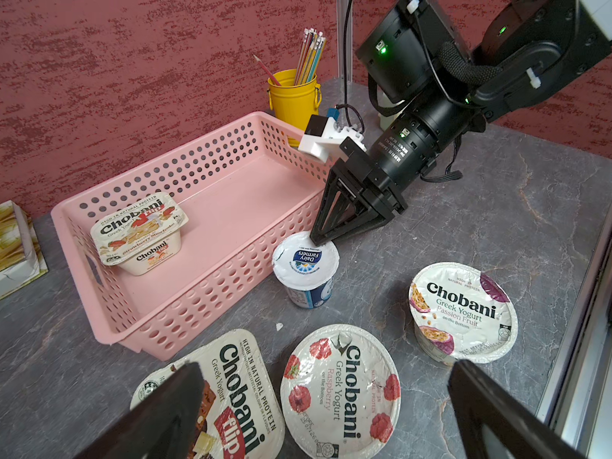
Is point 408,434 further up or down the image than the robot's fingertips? In the image, point 408,434 appears further down.
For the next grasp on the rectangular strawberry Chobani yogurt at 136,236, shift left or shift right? To center on the rectangular strawberry Chobani yogurt at 136,236, the arm must translate left.
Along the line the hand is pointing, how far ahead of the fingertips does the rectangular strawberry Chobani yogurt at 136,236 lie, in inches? The approach-axis offset between the TCP and the rectangular strawberry Chobani yogurt at 136,236 is 9.6 in.
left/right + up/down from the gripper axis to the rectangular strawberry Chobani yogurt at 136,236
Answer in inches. Aligning the claw with the rectangular strawberry Chobani yogurt at 136,236 in gripper coordinates takes 10.1 in left and 3.1 in down.
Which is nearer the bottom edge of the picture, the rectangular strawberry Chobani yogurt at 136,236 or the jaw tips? The jaw tips are nearer the bottom of the picture than the rectangular strawberry Chobani yogurt at 136,236.
